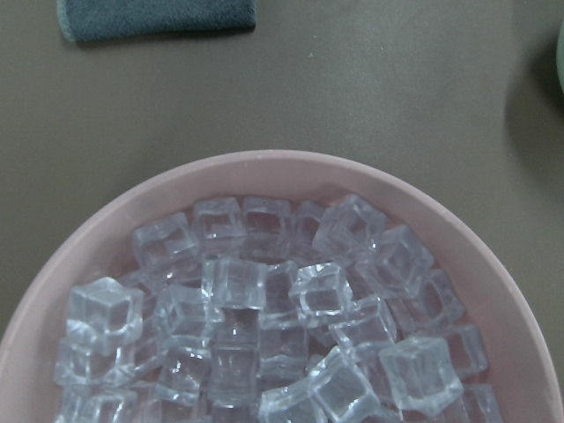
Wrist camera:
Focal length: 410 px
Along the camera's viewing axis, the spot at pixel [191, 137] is 10.0 inches out.
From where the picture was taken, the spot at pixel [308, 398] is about 6.8 inches away.
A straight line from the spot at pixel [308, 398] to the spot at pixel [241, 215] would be 3.3 inches long.
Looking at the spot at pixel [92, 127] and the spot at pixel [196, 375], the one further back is the spot at pixel [92, 127].
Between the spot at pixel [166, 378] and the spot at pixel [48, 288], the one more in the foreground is the spot at pixel [48, 288].
